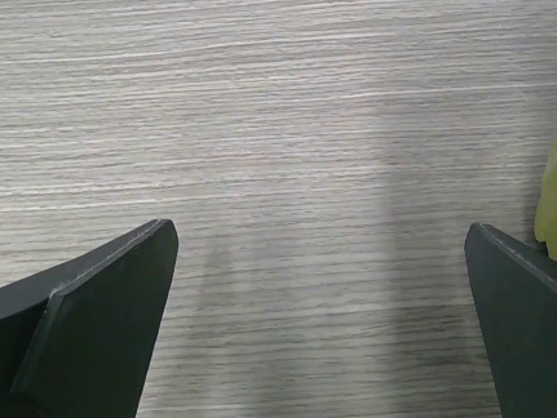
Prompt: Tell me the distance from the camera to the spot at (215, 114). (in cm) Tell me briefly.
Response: Roughly 22.2 centimetres from the viewpoint.

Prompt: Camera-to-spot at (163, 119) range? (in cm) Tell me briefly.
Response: The depth is 22.3 centimetres.

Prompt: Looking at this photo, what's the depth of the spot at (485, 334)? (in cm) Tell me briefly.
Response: The spot at (485, 334) sits about 13.1 centimetres away.

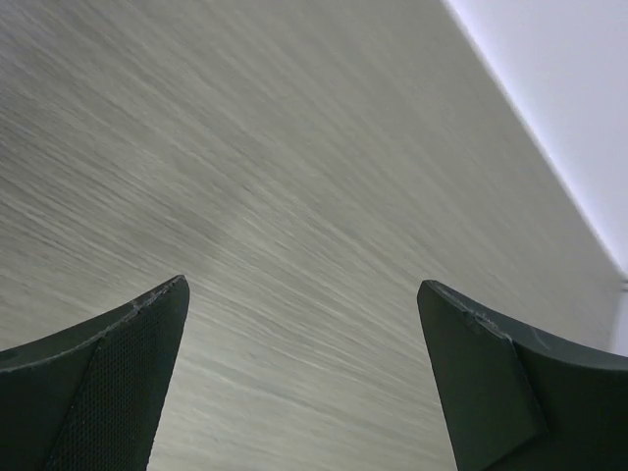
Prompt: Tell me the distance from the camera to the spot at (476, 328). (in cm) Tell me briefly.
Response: Roughly 10.0 centimetres from the viewpoint.

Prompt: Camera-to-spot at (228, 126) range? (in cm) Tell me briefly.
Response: The depth is 29.6 centimetres.

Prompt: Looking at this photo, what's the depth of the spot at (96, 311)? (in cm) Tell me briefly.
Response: The spot at (96, 311) sits about 24.3 centimetres away.

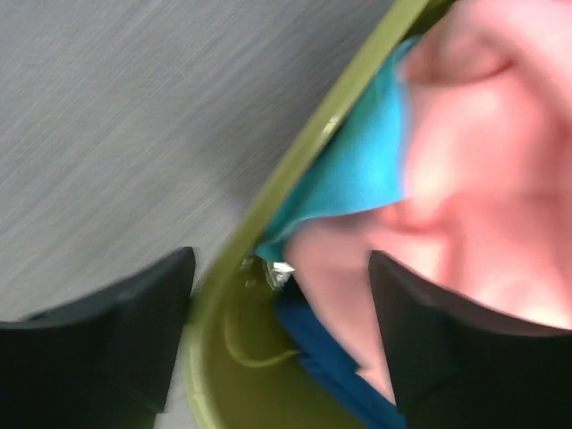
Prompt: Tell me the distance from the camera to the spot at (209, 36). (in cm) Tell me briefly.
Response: Roughly 28.1 centimetres from the viewpoint.

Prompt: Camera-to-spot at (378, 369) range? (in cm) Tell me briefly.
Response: The depth is 16.2 centimetres.

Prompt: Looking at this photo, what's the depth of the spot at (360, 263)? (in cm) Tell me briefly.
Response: The spot at (360, 263) sits about 15.9 centimetres away.

